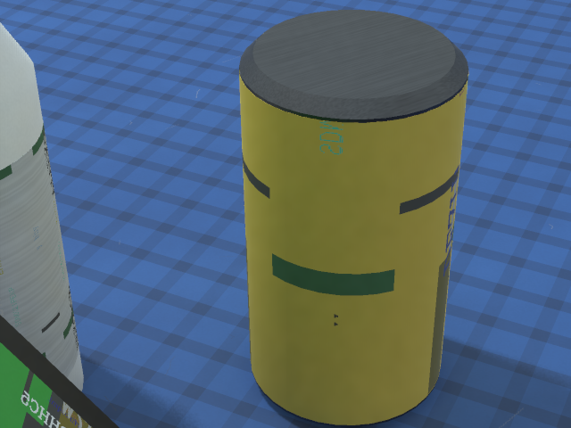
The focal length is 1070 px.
Who is nearer to the camera, pixel [374, 407] or pixel [459, 221]? Answer in JSON.
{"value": "pixel [374, 407]"}
Range to the can at [350, 210]? I need it in inches. Answer in JSON.
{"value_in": 11.7}
How far do you reckon the can at [350, 210] is from pixel [28, 76]? I need it in inches. Answer in JSON.
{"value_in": 3.8}
How distant is pixel [37, 189] from pixel [374, 247]? I need it in inches. Answer in JSON.
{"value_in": 3.9}
How much distance separates the camera from pixel [28, 76]? I need it in inches. Answer in JSON.
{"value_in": 11.8}
